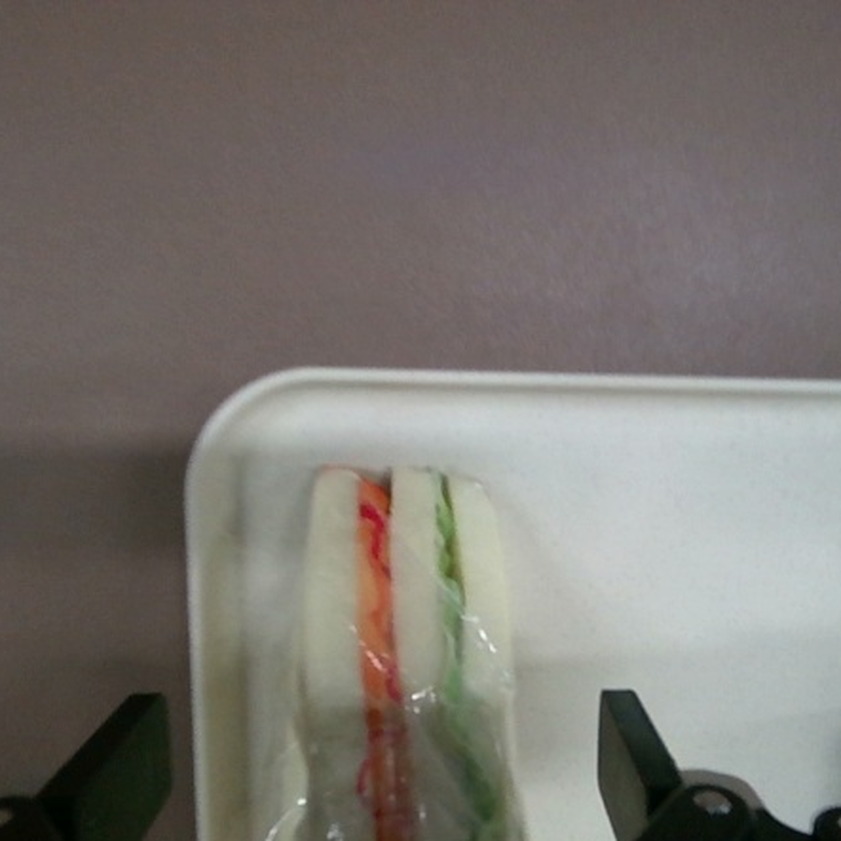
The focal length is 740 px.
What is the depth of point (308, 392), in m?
0.203
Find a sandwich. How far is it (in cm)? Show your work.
Pixel: (412, 826)
Edges: (299, 690), (511, 690)
Apparent span = 511 - 299 = 212 px
Real span ≈ 4.8 cm
Distance = focal length * real span / apparent span = 740 * 4.8 / 212 = 16.8 cm
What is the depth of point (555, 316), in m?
0.206
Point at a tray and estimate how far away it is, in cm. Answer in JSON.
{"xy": [781, 559], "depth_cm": 21.7}
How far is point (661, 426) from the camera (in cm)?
21.0
